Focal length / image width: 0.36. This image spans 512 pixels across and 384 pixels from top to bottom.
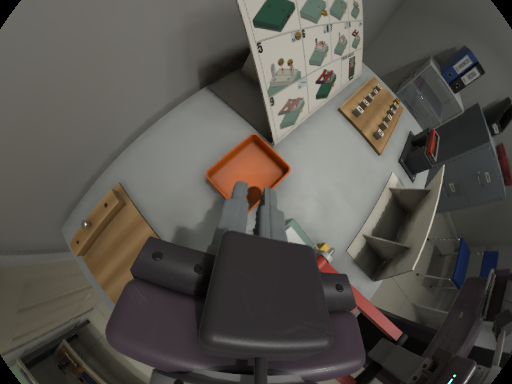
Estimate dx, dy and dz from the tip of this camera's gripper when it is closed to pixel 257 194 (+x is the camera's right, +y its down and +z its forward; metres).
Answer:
(0.004, -0.003, -0.007)

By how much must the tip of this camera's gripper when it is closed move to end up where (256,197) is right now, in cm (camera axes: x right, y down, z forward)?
(0.3, -0.1, -0.7)

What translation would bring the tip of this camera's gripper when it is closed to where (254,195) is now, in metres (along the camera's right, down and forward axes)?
(0.002, -0.002, -0.008)

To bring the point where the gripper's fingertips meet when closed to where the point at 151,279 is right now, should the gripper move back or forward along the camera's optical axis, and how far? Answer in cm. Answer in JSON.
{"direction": "back", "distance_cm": 10.6}

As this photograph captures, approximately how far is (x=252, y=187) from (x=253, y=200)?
1.1cm

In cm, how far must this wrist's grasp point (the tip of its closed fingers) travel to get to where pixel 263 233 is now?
5.7

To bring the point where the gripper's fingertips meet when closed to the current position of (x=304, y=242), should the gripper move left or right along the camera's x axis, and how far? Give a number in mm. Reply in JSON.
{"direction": "right", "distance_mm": 79}

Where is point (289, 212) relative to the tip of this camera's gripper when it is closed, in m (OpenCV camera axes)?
(0.060, 0.030, 0.149)

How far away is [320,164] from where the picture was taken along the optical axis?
335 millimetres

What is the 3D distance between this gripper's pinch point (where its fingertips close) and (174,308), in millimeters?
119

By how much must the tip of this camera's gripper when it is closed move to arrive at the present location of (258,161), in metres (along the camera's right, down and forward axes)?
(0.007, -0.058, 0.155)

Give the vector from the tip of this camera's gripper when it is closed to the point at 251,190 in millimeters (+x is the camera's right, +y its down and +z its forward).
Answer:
(-1, -7, -7)

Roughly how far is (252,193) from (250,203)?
1.34 inches

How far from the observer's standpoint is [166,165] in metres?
0.29

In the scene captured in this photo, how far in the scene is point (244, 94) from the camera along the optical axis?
339 millimetres

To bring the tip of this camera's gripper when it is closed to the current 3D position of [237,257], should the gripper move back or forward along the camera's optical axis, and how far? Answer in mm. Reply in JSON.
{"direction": "back", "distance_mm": 111}

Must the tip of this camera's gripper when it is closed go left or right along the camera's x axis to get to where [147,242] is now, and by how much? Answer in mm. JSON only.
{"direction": "left", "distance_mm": 42}

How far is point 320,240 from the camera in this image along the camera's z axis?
30.6 cm

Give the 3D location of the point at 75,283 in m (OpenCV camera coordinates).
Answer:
(-0.750, 0.380, 0.421)
